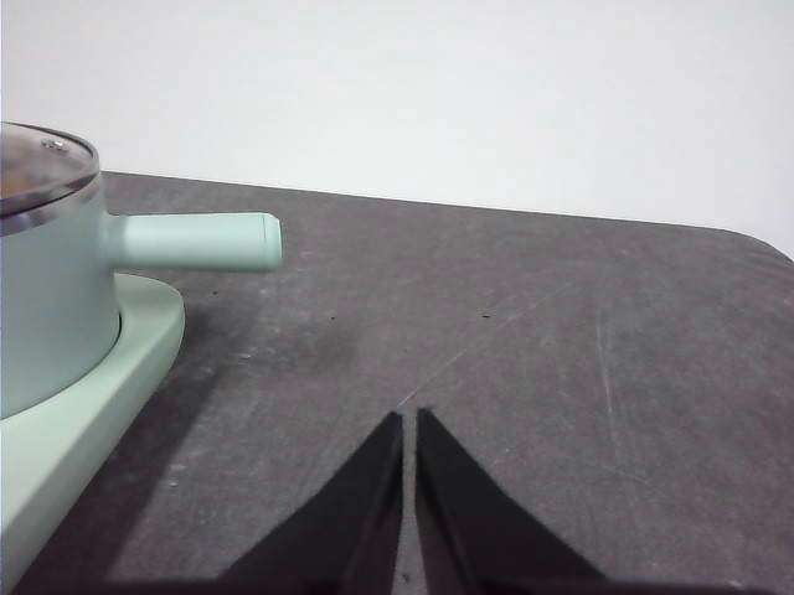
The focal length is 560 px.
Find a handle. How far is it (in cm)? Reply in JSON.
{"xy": [214, 241], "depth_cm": 28.2}
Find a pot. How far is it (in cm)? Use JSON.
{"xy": [62, 248], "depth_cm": 23.9}
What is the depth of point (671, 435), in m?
0.35
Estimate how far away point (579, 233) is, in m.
0.68
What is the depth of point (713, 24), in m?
0.61
